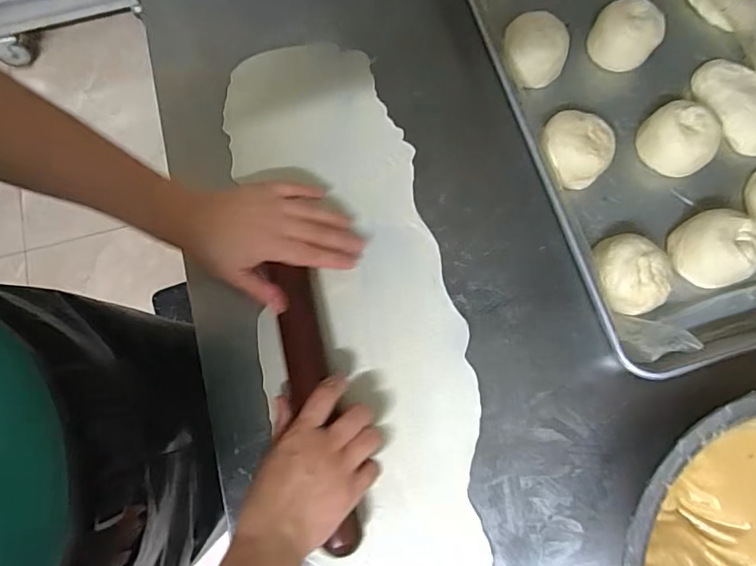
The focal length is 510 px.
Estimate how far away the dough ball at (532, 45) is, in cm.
52.4
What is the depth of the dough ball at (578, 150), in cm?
49.7
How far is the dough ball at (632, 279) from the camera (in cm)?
46.3
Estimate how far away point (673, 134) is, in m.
0.471
